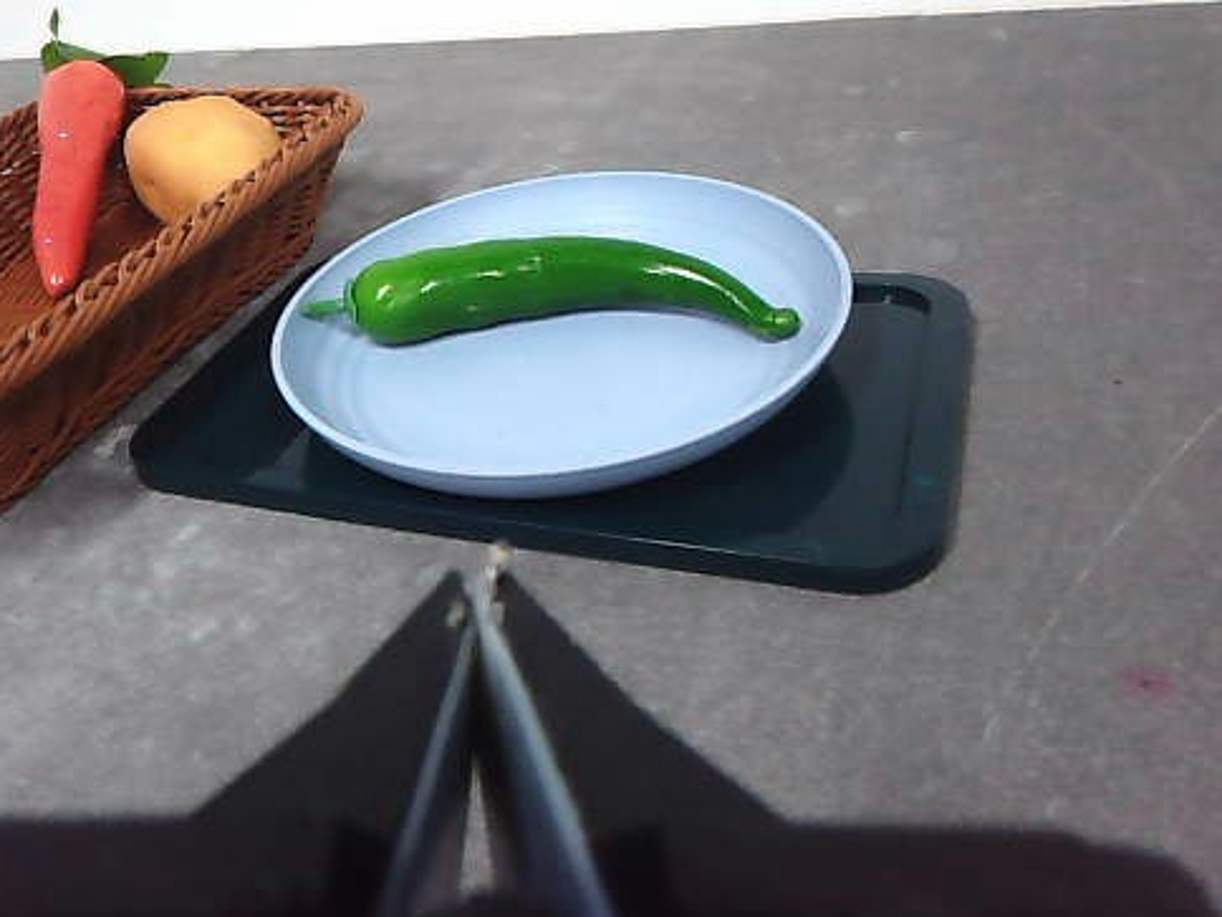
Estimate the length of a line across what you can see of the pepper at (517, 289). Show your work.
True size ≈ 14.5 cm
Endpoints: (344, 292), (745, 286)
Apparent size = √((745 - 344)² + (292 - 286)²) = 401 px
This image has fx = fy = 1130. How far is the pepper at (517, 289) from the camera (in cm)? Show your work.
Distance from the camera = focal length × true size / apparent size = 1130 × 14.5 / 401 = 40.9 cm
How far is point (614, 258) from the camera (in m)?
0.412
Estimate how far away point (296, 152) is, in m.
0.470
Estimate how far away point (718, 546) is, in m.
0.308
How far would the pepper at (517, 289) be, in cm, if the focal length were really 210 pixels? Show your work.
Distance from the camera = focal length × true size / apparent size = 210 × 14.5 / 401 = 7.6 cm
